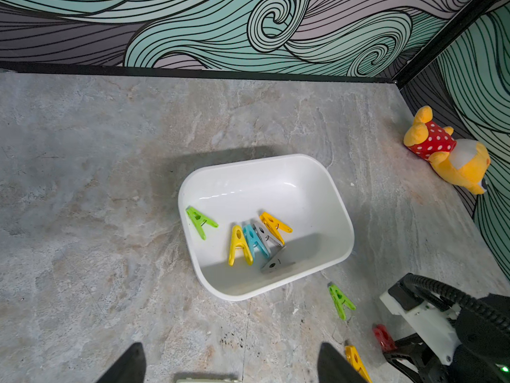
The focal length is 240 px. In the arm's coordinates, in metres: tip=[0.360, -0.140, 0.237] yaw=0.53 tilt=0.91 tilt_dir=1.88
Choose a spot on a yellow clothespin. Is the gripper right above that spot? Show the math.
Yellow clothespin: pixel (237, 234)
Where the gripper would land: (180, 333)
Offset right in the image ≈ 0.073 m
Offset up in the image ≈ 0.127 m
Image right, in the arm's axes = (cos(yaw), sin(yaw)) = (cos(0.53), sin(0.53)) = (0.863, 0.506)
Image up, in the arm's axes = (-sin(yaw), cos(yaw)) = (-0.506, 0.863)
Move = offset right * image right + offset up * image up = 0.073 * (0.863, 0.506) + 0.127 * (-0.506, 0.863) = (-0.001, 0.147) m
Target = tip + move = (0.360, -0.140) + (-0.001, 0.147) = (0.359, 0.007) m
Distance to move = sqrt((-0.001)^2 + 0.147^2) = 0.147 m
Lined up (within 0.02 m)? 0.147 >= 0.02, so no
